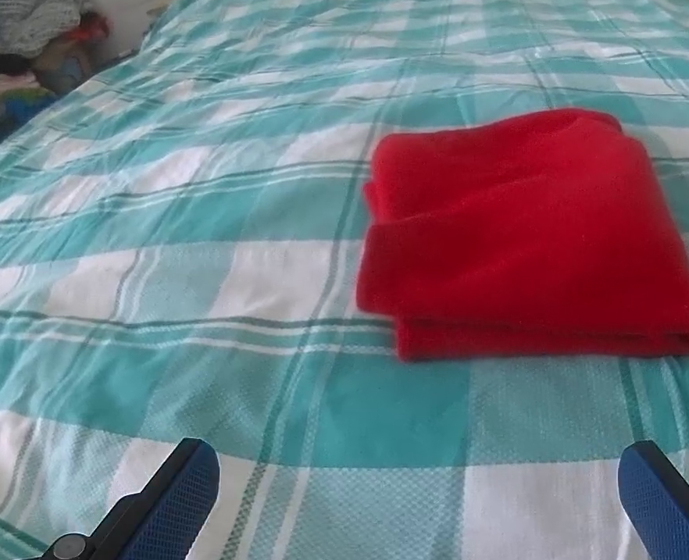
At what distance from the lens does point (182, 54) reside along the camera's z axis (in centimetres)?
117.1

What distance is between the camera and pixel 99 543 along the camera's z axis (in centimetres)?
7.0

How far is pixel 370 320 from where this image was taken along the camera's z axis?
27.8cm

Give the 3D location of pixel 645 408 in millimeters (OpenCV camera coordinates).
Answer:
(136, 59, 184)

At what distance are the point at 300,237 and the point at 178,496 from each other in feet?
0.881

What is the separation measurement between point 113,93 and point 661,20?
122.3 centimetres

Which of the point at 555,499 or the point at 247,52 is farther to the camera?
the point at 247,52

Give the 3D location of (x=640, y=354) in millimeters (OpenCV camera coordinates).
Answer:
(147, 37, 207)

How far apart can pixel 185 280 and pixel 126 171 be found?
0.894 feet

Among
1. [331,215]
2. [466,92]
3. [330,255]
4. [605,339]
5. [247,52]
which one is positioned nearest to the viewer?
[605,339]

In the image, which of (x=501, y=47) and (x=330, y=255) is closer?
(x=330, y=255)

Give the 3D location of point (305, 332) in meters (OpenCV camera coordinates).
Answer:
(-0.023, 0.031, 0.284)

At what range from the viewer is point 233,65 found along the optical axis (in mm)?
846

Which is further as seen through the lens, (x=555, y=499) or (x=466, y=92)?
(x=466, y=92)

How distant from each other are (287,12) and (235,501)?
52.19 inches

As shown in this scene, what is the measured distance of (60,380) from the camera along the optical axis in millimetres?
289

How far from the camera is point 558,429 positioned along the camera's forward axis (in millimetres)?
189

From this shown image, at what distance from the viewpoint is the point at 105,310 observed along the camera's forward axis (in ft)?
1.116

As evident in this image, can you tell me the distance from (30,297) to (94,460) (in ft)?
0.730

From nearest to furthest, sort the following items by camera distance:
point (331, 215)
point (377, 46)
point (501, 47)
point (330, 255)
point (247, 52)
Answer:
point (330, 255) < point (331, 215) < point (501, 47) < point (377, 46) < point (247, 52)

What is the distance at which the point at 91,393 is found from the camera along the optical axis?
0.271m

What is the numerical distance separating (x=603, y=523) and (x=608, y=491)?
1.5 centimetres

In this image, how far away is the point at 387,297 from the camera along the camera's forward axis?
245 millimetres
